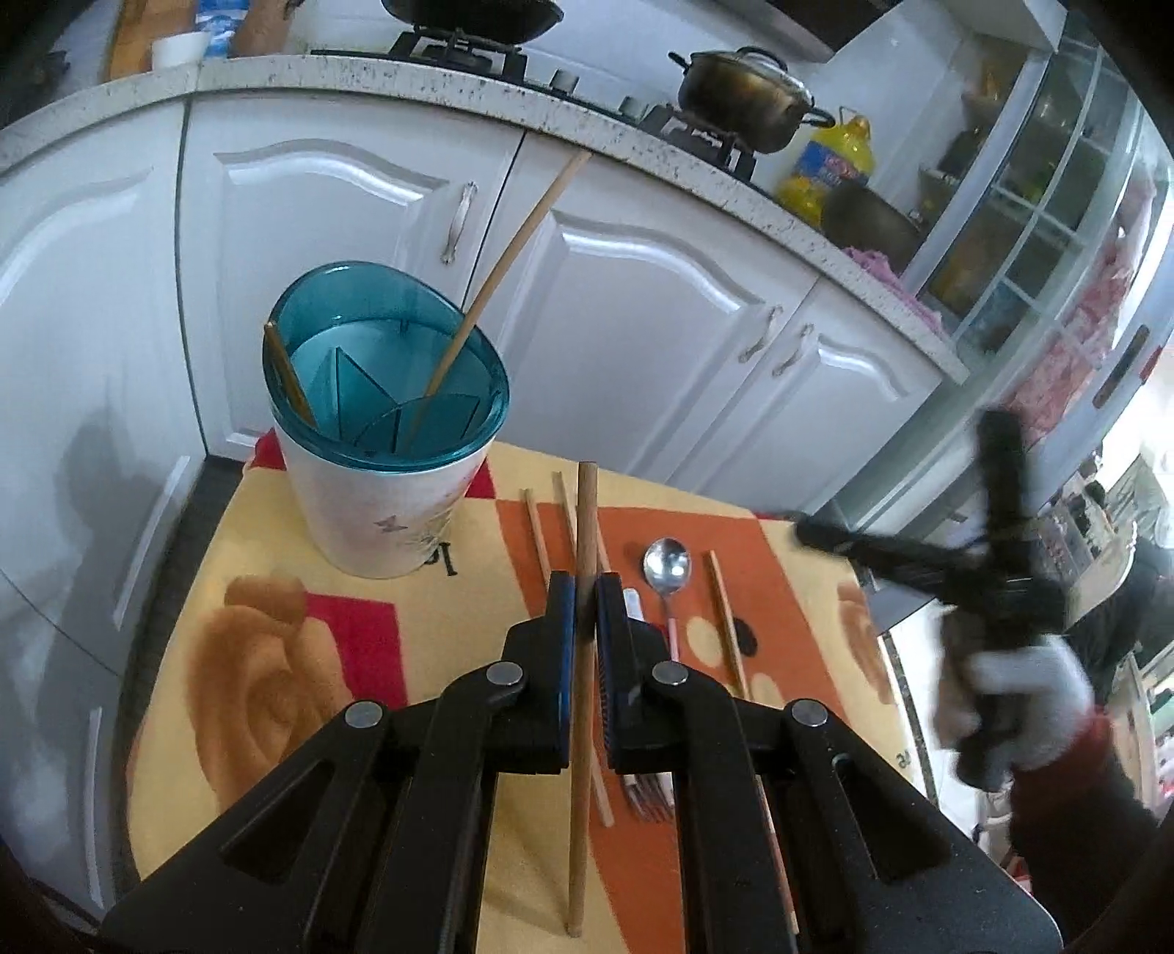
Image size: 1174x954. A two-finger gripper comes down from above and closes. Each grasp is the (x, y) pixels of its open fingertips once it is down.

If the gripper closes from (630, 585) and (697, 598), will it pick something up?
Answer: No

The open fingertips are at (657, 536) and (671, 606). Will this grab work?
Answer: Yes

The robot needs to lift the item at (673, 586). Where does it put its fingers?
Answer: [[635, 542], [690, 598]]

